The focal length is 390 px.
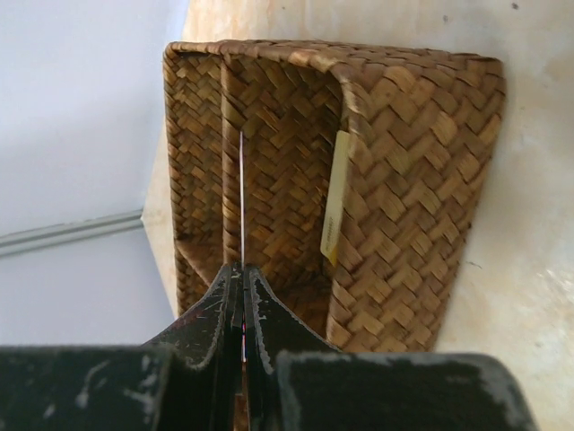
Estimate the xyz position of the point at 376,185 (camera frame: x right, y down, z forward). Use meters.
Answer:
(0.030, -0.010, 0.136)

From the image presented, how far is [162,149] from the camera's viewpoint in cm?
54.8

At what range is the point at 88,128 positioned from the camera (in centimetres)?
50.6

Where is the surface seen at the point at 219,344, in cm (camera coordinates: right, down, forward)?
(-1.3, 2.5, 7.5)

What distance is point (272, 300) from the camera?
10.3 cm

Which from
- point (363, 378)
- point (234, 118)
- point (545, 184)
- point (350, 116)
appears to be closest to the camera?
point (363, 378)

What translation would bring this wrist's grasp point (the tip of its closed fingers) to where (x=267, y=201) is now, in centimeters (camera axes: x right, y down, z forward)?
(0.5, -3.0, 8.3)

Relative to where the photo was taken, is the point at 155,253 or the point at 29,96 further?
the point at 155,253

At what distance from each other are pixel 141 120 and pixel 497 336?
1.654ft

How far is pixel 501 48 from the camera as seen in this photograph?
6.29 inches

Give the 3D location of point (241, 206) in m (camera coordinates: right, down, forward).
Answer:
(-0.026, -0.005, 0.220)

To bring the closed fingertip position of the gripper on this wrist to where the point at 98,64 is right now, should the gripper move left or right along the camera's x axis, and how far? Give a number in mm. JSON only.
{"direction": "left", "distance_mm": 198}

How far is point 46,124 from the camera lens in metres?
0.468

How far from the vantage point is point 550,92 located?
15.0cm

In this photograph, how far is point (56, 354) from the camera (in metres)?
0.032

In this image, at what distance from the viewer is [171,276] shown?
64.7 centimetres

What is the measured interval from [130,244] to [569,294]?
74.3cm

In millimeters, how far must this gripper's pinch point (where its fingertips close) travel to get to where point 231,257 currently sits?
83

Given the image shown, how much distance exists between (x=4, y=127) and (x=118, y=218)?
0.330 metres

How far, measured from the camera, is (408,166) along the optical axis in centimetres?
14.1

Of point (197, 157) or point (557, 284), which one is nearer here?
point (557, 284)

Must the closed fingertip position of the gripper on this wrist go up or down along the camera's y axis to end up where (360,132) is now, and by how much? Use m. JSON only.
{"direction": "up", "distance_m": 0.047}

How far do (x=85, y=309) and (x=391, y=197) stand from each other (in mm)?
692

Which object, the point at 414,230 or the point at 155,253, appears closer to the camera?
the point at 414,230

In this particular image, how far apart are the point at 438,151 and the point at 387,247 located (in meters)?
0.040

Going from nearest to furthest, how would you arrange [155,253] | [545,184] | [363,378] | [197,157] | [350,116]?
[363,378] < [350,116] < [545,184] < [197,157] < [155,253]

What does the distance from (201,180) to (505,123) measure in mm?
210
